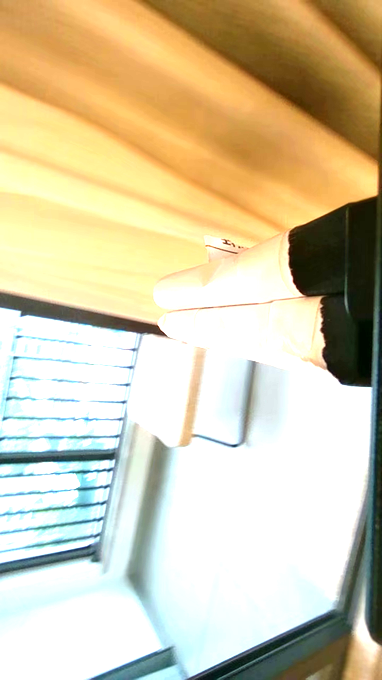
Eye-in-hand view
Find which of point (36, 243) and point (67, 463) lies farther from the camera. Point (67, 463).
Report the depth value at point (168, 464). Roughly 2.41 m.
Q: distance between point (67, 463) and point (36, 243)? Roughly 2.35 m.
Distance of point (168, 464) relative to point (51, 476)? Roughly 0.80 m.
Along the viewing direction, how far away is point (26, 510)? Roughly 2.23 m.
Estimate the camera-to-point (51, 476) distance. Roughly 2.28 m.
